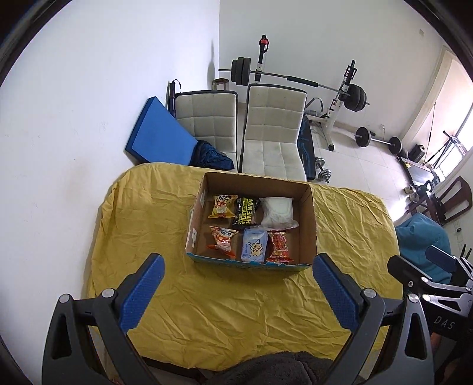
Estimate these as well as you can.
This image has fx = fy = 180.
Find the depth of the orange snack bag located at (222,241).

Somewhere near 47.3 cm.

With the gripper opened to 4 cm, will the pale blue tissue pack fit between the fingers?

No

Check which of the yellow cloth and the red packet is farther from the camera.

Looks like the red packet.

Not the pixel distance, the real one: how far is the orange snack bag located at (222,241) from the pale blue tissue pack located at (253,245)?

8.9 cm or so.

